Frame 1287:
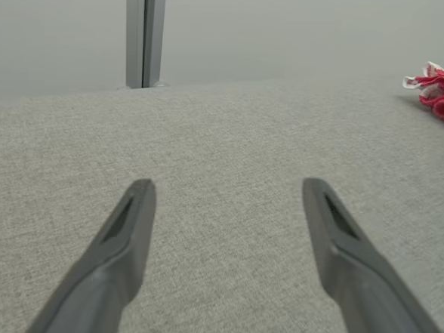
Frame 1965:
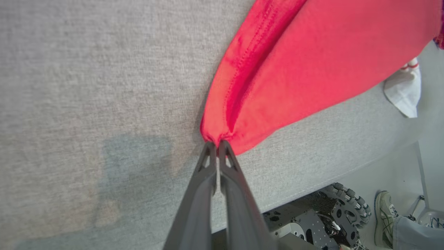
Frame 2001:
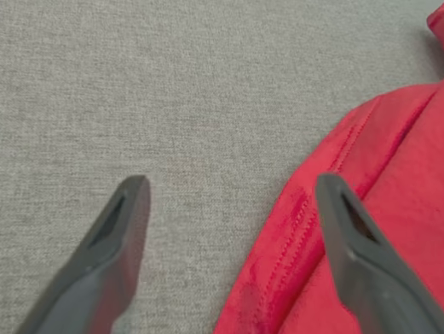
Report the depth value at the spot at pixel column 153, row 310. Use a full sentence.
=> The depth of the spot at pixel column 153, row 310 is 0.157 m.
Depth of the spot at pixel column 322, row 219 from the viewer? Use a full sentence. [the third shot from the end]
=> The distance from the camera to the spot at pixel column 322, row 219 comes out to 0.085 m.
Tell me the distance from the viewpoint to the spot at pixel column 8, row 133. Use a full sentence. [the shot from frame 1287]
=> Measured from the camera, the spot at pixel column 8, row 133 is 0.247 m away.
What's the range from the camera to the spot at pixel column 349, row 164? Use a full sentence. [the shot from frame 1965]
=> From where the picture was taken, the spot at pixel column 349, row 164 is about 0.204 m away.
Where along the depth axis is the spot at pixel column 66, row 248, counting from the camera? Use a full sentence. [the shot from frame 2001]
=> The camera is separated from the spot at pixel column 66, row 248 by 0.159 m.
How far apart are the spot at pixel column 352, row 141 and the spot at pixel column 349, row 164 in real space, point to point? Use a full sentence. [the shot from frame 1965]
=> distance from the spot at pixel column 352, row 141 to the spot at pixel column 349, row 164 is roughly 0.028 m
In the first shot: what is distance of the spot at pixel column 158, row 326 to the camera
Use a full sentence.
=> The distance from the camera to the spot at pixel column 158, row 326 comes out to 0.144 m.
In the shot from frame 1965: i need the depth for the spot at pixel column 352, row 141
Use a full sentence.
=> The spot at pixel column 352, row 141 appears at a camera distance of 0.207 m.
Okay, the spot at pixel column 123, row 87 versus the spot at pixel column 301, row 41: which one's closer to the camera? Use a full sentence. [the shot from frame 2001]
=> Comparing the spot at pixel column 123, row 87 with the spot at pixel column 301, row 41, the nearer to the camera is the spot at pixel column 123, row 87.
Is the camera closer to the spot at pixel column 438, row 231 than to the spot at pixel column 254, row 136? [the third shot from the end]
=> yes
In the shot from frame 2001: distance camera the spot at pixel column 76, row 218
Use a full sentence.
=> The estimated depth of the spot at pixel column 76, row 218 from the camera is 0.165 m.
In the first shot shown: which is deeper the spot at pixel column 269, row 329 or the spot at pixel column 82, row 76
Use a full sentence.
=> As for the spot at pixel column 269, row 329 and the spot at pixel column 82, row 76, the farther away is the spot at pixel column 82, row 76.
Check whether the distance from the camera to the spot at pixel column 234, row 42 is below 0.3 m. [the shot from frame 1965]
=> yes
